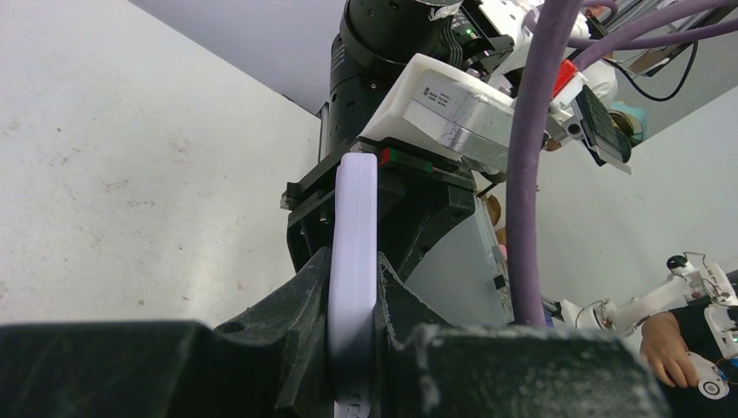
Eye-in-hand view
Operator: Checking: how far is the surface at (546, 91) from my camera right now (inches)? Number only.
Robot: 3.8
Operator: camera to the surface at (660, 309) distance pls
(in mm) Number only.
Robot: 1055
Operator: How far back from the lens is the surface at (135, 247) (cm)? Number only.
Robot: 40.3
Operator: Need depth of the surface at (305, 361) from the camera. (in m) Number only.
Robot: 0.071
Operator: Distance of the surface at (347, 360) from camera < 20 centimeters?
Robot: yes
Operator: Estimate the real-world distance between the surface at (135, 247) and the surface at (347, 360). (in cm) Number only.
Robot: 40.0
